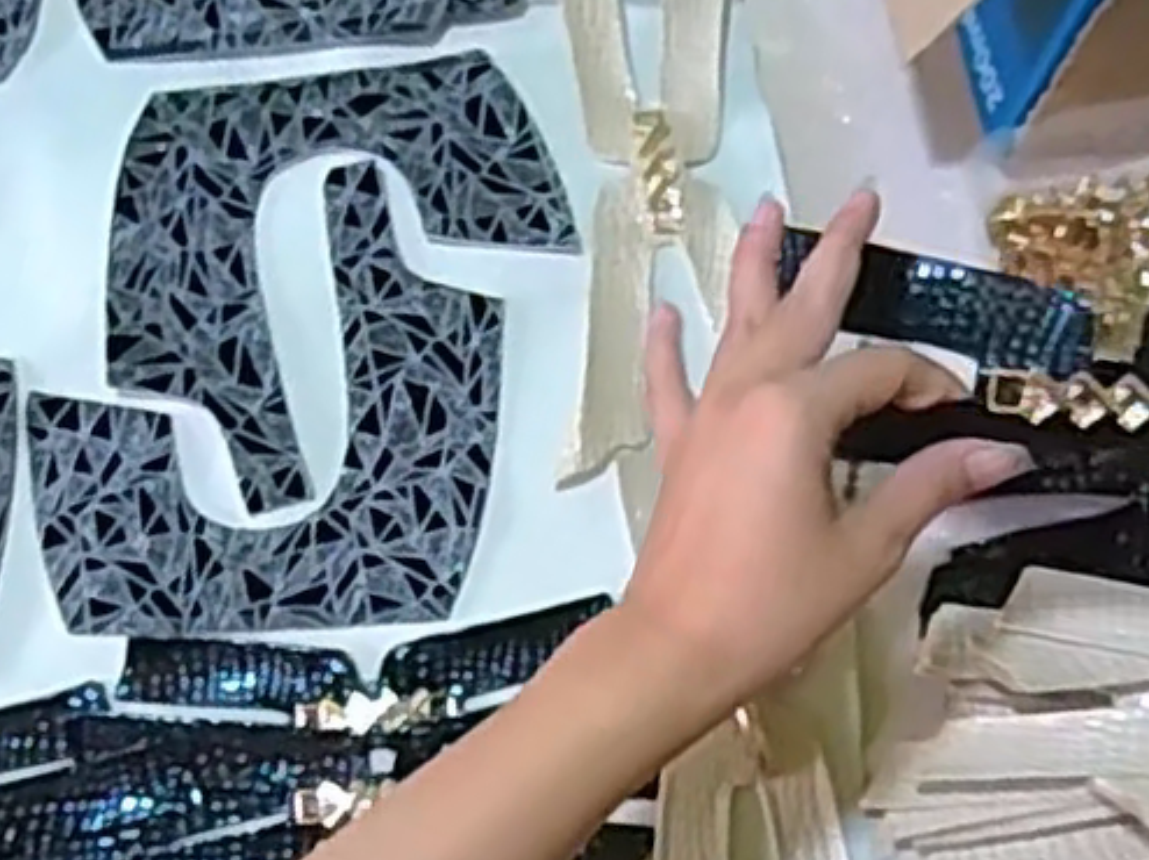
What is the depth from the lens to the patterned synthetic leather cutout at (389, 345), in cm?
57.1
